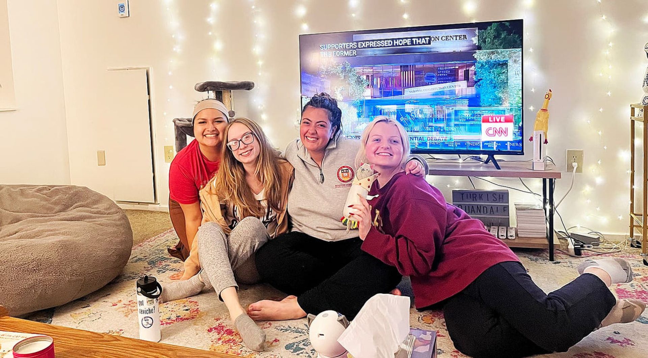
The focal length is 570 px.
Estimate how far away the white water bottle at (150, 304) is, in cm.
192.8
